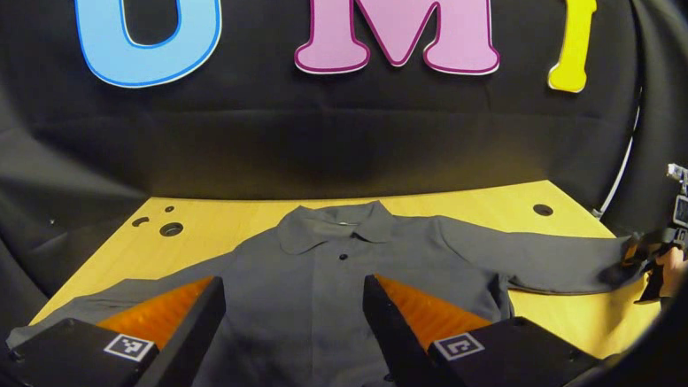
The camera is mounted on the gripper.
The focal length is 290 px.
Which one is farther, camera-wise: the wooden table at (224,225) or the grey shirt at (338,290)? Answer in a sentence.
Answer:
That's the wooden table.
Compute the depth of the spot at pixel (469,161) in camera coordinates. Tell me briefly.
Answer:
Estimated at 58.2 cm.
From where the camera stands, is the spot at pixel (313,167) or the spot at pixel (448,106) closer? Tell me briefly.
Answer:
the spot at pixel (448,106)
Say the depth of the spot at pixel (350,40). Tell me briefly.
Answer:
37.4 cm.
Based on this photo, what's the distance between the wooden table at (224,225) and the spot at pixel (448,106)? Tell me briefly.
Answer:
Close to 51.2 cm.
